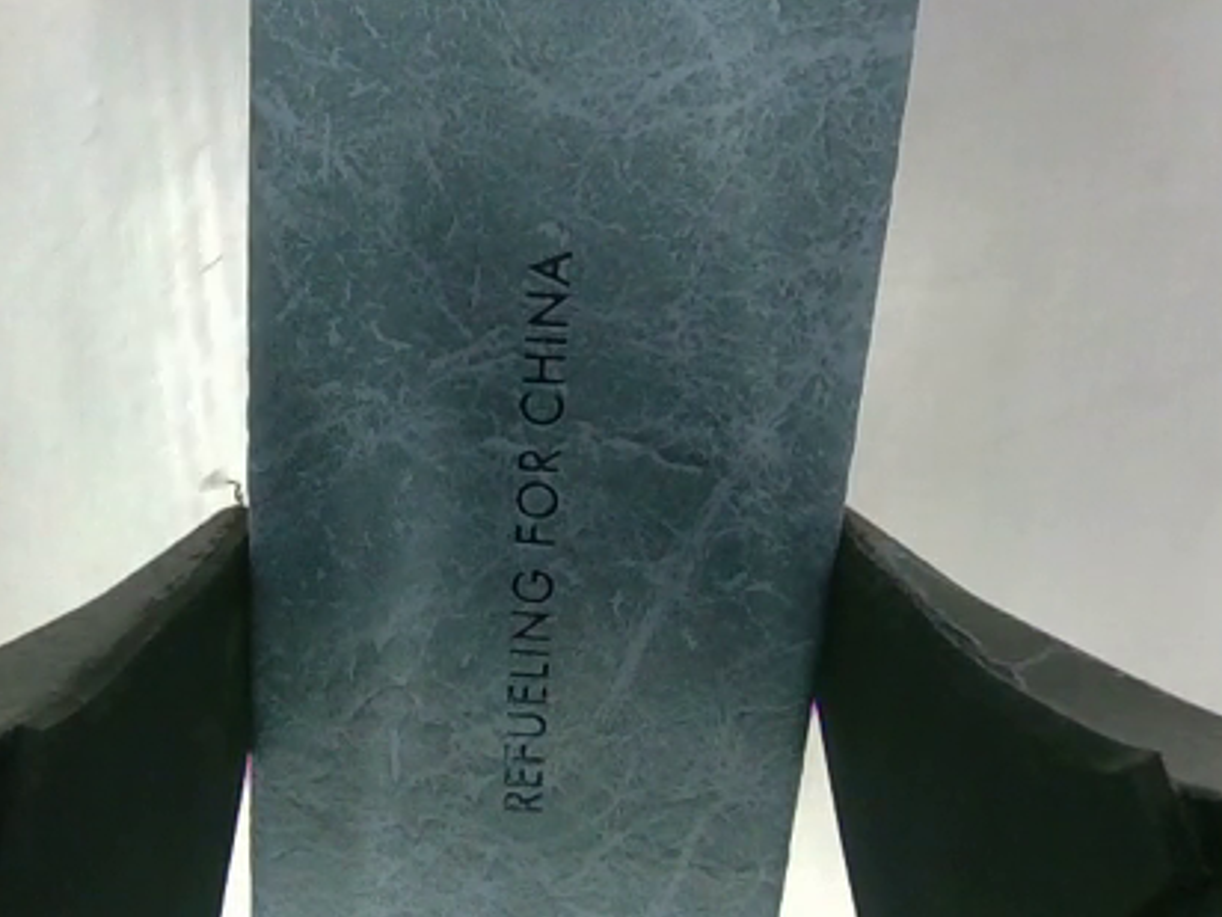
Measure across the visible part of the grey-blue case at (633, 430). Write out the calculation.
True size: about 6.2 cm
Edges: (253, 401), (850, 447)
Size in pixels = sqrt((850 - 253)^2 + (447 - 401)^2) = 599 px
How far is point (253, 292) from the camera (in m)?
0.117
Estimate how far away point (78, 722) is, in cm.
8.6
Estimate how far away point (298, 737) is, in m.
0.131
